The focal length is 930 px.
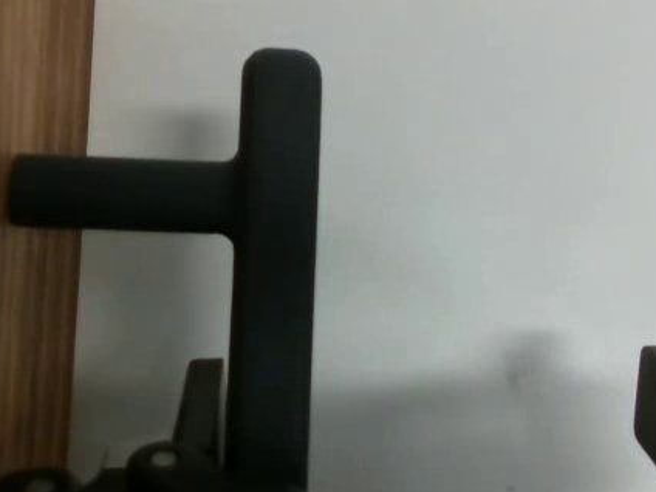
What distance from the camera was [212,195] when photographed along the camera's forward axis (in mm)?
165

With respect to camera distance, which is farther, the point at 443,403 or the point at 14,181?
the point at 443,403

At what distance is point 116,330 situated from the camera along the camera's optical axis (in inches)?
8.82

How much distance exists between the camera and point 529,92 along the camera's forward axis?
236mm

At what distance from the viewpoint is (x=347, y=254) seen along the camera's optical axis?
0.233 metres

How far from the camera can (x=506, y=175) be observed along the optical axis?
0.235 metres

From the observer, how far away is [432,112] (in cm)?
23.6

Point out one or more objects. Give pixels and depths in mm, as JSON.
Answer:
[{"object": "black handle", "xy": [279, 273], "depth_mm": 159}]

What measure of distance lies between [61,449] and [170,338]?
0.119ft

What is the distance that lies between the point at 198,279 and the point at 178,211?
0.063 m

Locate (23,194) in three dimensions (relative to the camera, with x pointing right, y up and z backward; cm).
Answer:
(-5.4, 0.9, -16.3)

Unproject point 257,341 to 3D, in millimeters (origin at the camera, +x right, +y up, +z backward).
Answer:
(-12, -16, -157)

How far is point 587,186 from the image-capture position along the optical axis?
23.5 centimetres

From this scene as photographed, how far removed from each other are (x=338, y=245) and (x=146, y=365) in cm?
5.6

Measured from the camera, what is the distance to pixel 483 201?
0.234 m

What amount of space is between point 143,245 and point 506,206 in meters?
0.090
